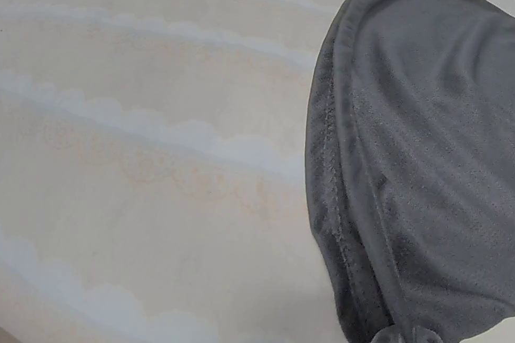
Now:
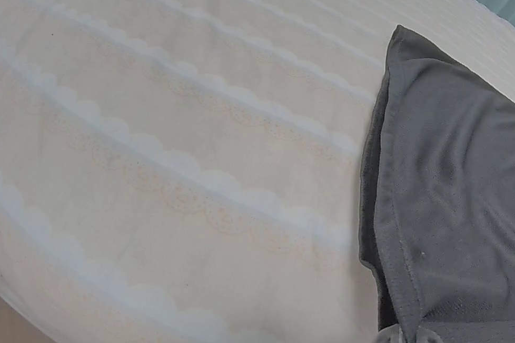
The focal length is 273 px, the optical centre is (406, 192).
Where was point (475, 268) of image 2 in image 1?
[505, 200]
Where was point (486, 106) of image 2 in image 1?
[492, 25]
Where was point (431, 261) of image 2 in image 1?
[439, 193]
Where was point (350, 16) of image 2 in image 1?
out of view
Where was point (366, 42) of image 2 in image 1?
out of view
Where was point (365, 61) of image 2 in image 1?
out of view
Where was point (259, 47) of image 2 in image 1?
out of view
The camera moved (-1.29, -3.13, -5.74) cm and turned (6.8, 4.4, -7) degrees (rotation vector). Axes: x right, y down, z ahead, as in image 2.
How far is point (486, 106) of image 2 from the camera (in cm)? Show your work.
In image 1: (492, 25)
Lens distortion: too large to triangulate
Estimated depth ≈ 36.9 cm
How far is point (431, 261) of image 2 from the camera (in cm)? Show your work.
In image 1: (439, 193)
Lens distortion: small
Without the rotation = (439, 193) rotated by (-6.8, -4.4, 7) degrees = (416, 228)
Parallax in y = 228 − 261 = -33 px
Pixels from centre = 228 − 192 = 36 px
Depth = (focal length × move down − pixels from centre × move ahead) ÷ parallax = (273 × (-3.13) − 36 × (-5.74)) ÷ (-33) = (-854.49 − (-206.64)) ÷ (-33) = -647.85 ÷ (-33) = 19.6 cm
